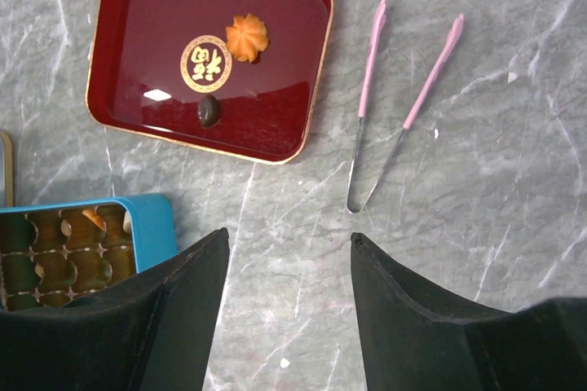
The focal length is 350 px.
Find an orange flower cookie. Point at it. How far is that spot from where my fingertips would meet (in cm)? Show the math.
Where the fingertips would meet: at (287, 238), depth ≈ 14.9 cm
Orange flower cookie: at (247, 34), depth ≈ 32.5 cm
Forward = object depth - fingertip depth = 32.5 - 14.9 = 17.6 cm
Right of the fingertips ≈ -4.3 cm
Down from the fingertips ≈ -16.6 cm
Total distance = sqrt(forward^2 + right^2 + down^2) = sqrt(17.6^2 + (-4.3)^2 + (-16.6)^2) = 24.6 cm
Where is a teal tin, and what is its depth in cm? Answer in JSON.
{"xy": [64, 248], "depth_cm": 34.9}
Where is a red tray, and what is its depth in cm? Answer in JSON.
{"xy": [148, 28], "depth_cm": 36.2}
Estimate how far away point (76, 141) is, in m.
0.40
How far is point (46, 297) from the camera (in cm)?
36.2
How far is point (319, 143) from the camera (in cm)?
33.2
